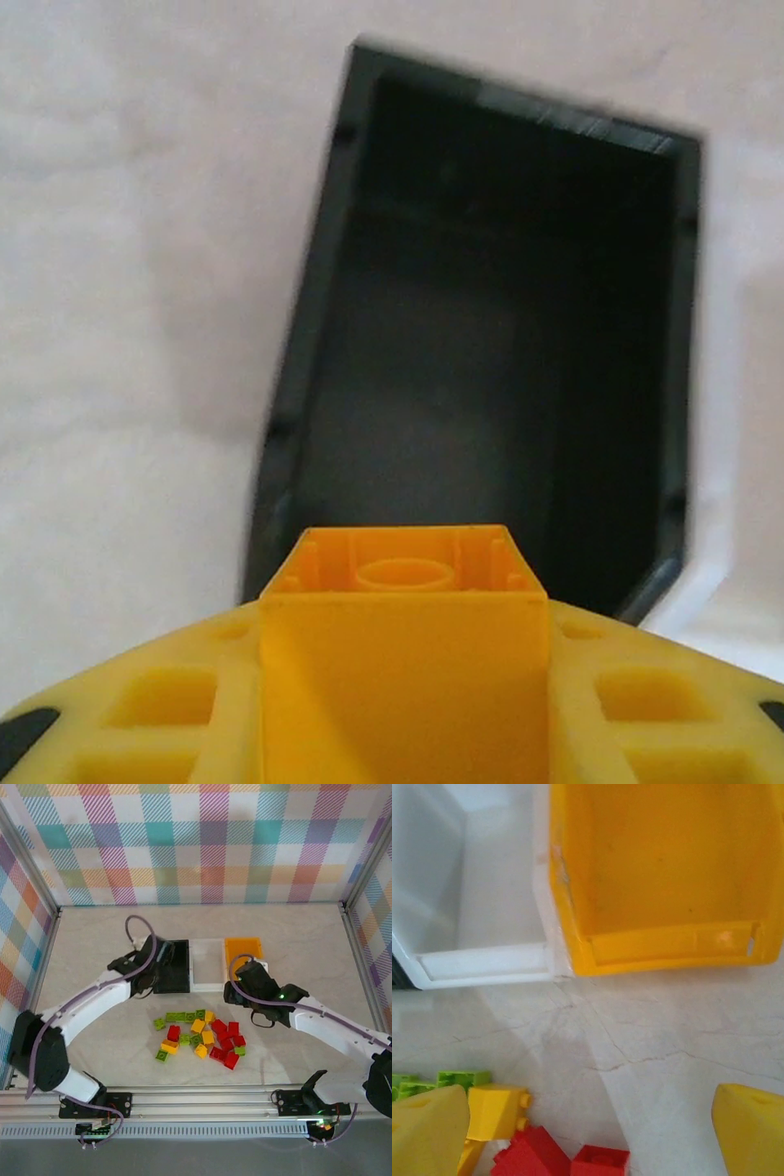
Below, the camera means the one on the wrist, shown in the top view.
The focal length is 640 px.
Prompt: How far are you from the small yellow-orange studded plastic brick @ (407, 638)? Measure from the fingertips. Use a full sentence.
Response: The gap between the jaw tips and the small yellow-orange studded plastic brick @ (407, 638) is about 30 mm.

